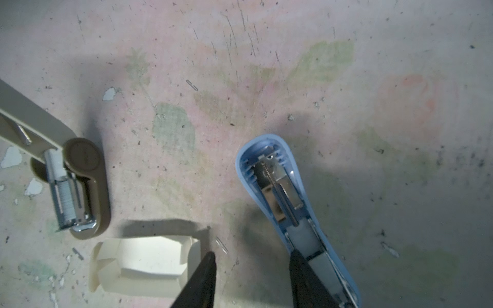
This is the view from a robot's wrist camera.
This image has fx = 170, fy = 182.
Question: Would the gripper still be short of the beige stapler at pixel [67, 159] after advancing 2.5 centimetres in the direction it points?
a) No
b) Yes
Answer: b

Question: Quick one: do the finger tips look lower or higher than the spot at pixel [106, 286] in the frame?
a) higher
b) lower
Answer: a

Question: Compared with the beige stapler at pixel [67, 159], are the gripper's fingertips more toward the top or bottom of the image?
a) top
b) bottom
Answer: b

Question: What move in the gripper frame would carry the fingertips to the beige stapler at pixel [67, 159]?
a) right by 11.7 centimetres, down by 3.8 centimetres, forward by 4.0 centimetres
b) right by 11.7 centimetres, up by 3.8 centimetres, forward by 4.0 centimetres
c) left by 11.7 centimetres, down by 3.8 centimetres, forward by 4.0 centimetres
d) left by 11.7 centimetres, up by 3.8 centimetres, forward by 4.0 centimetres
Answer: d

